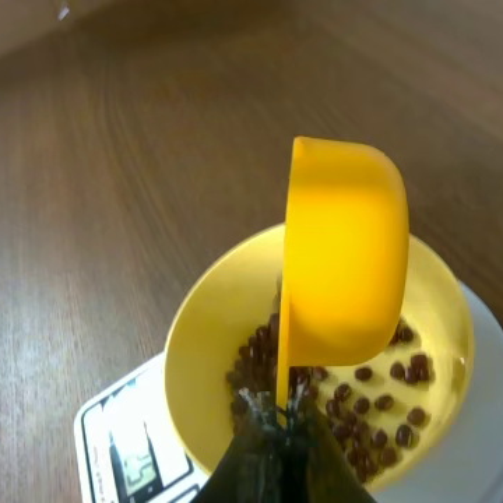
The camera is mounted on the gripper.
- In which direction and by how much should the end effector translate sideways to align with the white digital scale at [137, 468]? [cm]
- Left by 7.8 centimetres.
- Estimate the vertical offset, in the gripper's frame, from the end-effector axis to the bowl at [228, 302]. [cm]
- Down by 3.9 centimetres.
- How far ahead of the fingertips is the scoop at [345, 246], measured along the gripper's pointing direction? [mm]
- 21 millimetres.
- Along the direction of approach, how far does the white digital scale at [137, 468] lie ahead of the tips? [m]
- 0.088 metres.
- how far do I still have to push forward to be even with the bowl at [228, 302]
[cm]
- 11.1 centimetres.
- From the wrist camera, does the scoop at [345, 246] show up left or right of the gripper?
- Right.
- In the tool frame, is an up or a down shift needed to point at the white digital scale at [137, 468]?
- Down.
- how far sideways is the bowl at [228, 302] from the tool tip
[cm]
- Left by 3.0 centimetres.
